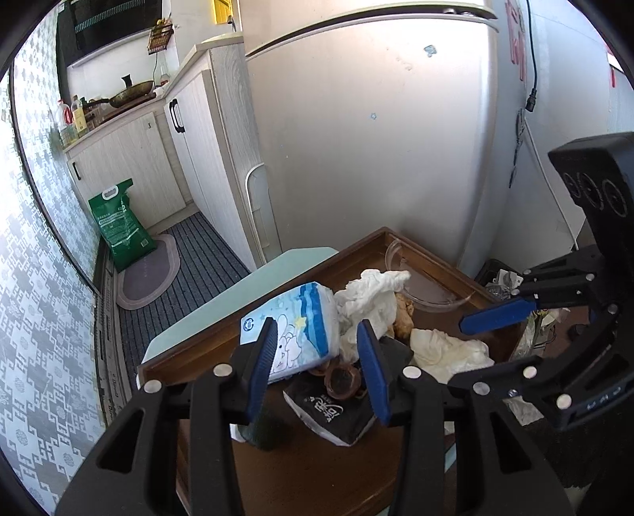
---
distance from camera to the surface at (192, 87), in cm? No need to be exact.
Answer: 40
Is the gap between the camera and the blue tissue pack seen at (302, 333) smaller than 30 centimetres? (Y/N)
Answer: Y
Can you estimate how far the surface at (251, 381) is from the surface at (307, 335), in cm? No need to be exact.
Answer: 6
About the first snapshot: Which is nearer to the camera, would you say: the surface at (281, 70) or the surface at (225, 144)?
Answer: surface at (281, 70)
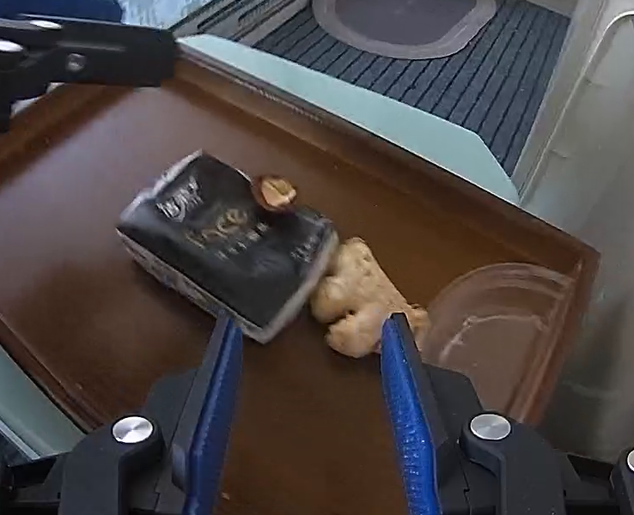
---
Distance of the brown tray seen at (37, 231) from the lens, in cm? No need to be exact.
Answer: 21
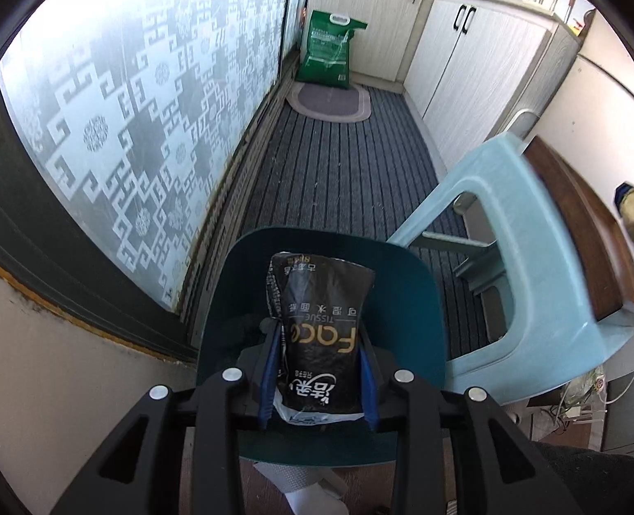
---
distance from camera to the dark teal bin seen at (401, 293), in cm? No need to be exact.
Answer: 30
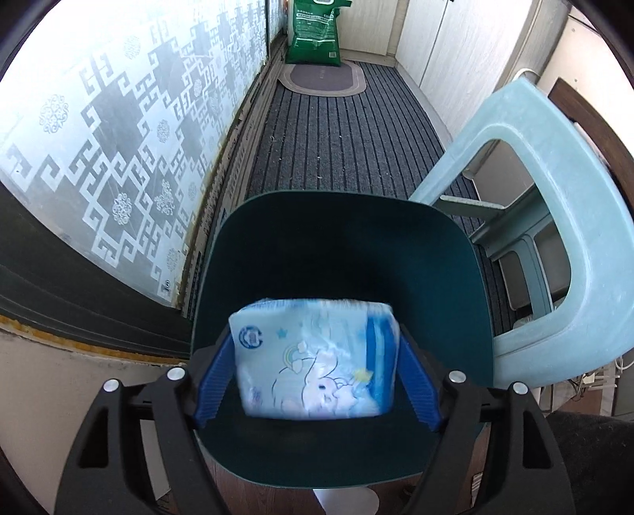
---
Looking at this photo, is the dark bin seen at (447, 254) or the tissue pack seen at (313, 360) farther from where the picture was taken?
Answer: dark bin
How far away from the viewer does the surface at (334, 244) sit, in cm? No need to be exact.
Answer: 26
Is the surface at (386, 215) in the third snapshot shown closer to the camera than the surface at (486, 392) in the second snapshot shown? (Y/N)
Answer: N
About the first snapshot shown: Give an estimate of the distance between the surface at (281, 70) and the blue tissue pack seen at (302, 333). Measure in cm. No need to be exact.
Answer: 34
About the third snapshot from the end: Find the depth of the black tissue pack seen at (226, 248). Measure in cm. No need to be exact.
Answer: 19
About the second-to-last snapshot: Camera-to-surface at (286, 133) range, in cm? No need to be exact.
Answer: 80
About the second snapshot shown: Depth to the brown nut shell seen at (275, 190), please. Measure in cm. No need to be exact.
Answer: 21
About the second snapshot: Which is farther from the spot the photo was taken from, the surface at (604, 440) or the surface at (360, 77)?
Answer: surface at (360, 77)
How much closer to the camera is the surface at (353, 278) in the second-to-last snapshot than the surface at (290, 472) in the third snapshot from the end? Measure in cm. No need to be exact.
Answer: 5
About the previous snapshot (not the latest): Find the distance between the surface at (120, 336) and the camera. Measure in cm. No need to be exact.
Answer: 16
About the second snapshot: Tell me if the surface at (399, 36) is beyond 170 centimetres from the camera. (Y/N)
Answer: N
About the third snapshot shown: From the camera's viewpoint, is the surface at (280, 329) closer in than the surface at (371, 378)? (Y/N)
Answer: N
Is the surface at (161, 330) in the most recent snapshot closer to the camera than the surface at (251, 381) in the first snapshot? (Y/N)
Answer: N
